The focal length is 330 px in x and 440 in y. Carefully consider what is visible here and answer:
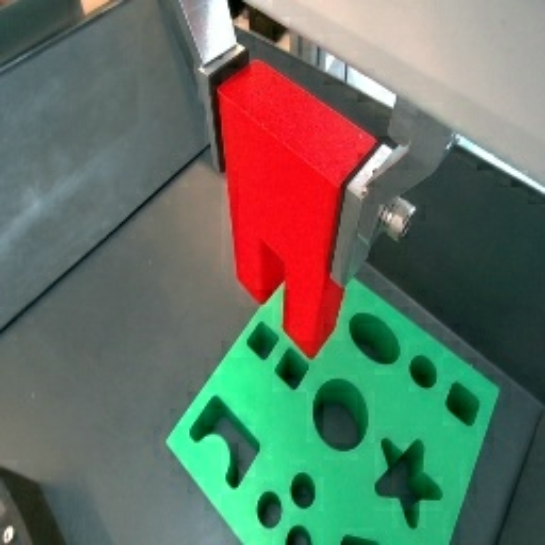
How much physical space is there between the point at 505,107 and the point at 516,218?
0.302 metres

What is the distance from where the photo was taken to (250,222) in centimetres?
16.2

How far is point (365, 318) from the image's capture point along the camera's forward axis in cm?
37.0

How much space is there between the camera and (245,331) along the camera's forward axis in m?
0.363

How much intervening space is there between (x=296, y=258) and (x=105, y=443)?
327 mm

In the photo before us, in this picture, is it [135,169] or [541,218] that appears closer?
[541,218]

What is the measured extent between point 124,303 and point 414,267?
37.6cm

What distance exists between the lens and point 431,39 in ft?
0.212

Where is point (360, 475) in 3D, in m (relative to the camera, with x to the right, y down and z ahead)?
(0.083, 0.135, 0.292)

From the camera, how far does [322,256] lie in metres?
0.132

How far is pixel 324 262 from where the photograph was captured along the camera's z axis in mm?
132

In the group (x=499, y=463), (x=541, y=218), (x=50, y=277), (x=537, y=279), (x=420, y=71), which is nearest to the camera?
(x=420, y=71)

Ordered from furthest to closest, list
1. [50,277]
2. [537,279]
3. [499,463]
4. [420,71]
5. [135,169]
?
[135,169] → [50,277] → [499,463] → [537,279] → [420,71]

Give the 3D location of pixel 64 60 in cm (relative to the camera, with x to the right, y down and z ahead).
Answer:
(-28.9, -22.8, 47.2)

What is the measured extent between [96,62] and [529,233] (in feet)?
1.867

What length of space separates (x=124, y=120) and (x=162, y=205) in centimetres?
11.5

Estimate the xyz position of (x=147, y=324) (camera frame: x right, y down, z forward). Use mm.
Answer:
(-154, 51, 430)

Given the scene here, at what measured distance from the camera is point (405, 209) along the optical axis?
11.0cm

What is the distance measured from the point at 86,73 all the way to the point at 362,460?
20.93 inches

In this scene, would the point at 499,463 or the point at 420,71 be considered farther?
the point at 499,463

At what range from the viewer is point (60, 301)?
1.488ft

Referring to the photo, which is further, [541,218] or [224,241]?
[224,241]

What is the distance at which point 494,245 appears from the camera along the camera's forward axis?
0.323 meters
